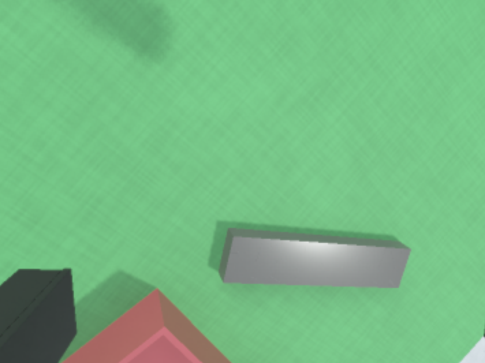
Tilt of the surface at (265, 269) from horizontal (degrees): 0°
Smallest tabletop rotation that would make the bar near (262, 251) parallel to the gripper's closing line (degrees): 12°
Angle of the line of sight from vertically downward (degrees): 26°
